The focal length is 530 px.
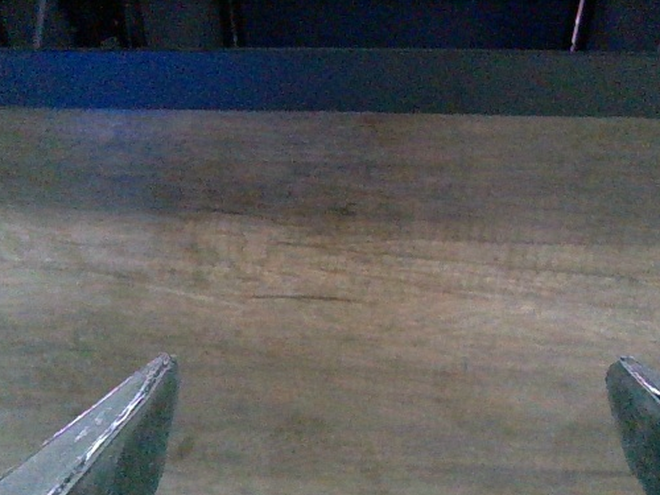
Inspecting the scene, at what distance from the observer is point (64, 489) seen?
0.219 ft

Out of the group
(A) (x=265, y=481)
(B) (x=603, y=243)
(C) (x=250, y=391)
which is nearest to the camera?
(B) (x=603, y=243)

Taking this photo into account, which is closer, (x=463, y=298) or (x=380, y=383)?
(x=463, y=298)

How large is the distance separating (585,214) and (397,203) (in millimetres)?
99

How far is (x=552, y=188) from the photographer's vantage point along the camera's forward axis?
26.8 centimetres

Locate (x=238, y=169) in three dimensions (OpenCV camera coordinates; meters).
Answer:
(-0.049, -0.042, 0.285)

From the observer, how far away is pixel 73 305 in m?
0.34

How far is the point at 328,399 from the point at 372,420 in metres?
0.04

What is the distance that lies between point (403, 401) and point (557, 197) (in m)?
0.16

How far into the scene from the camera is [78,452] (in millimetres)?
72

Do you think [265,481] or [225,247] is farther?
[265,481]

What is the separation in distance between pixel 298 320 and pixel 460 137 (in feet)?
0.47

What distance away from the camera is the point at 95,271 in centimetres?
32.3

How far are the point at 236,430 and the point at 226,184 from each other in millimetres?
186

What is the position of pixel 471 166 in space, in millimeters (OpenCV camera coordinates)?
(73, -41, 269)

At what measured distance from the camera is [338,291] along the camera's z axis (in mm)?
310

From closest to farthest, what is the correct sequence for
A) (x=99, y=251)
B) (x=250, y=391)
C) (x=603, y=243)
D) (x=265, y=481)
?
(x=603, y=243), (x=99, y=251), (x=250, y=391), (x=265, y=481)

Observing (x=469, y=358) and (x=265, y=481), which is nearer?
(x=469, y=358)

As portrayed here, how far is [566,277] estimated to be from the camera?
0.29 metres

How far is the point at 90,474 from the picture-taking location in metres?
0.07

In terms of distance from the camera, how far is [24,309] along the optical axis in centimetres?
34.1

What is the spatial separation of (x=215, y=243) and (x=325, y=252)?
0.209 feet

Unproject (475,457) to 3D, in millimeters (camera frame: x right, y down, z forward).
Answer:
(102, 147, 362)
